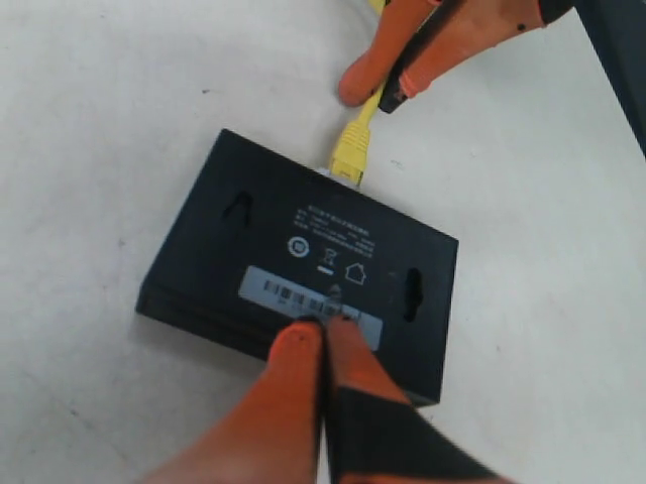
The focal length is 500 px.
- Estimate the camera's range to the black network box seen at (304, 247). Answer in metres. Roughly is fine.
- Roughly 0.13 m from the viewpoint.
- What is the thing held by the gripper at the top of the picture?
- It is a yellow cable with a plug on its end.
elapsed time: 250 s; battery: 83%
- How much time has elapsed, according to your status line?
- The elapsed time is 250 s.
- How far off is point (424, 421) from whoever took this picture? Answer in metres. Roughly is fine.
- It's about 0.08 m away.
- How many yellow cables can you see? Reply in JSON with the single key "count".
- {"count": 1}
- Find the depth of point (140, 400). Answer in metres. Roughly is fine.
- The camera is 0.12 m from point (140, 400).
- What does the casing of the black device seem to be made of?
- The casing seems to be made of black plastic.
